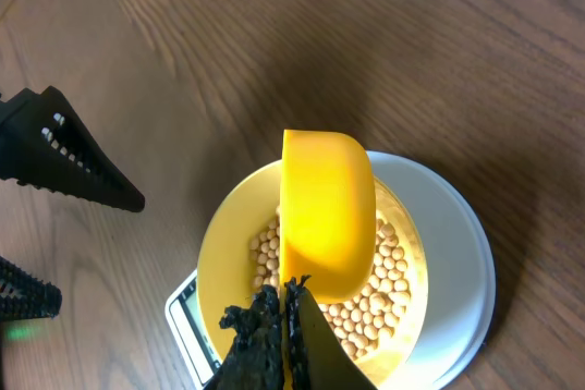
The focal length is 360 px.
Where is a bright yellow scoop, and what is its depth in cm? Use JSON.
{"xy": [327, 184], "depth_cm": 11.6}
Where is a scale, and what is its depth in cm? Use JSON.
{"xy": [448, 227], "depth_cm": 18.3}
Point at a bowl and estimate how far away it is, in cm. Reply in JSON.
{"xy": [245, 212], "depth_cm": 20.4}
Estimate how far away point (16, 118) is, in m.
0.145
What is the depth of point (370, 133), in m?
0.258
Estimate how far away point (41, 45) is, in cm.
56.0
